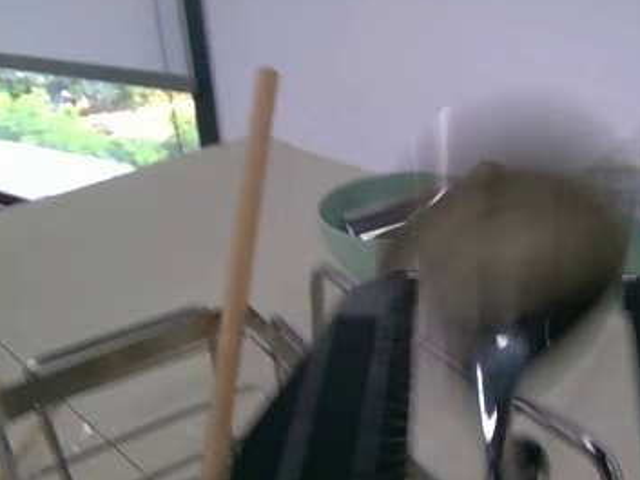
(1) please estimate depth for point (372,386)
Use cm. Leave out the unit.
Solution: 7.2
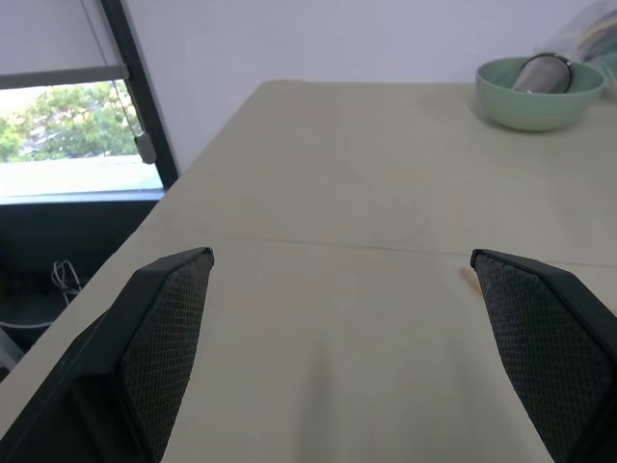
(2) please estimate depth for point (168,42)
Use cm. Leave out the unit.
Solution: 85.3
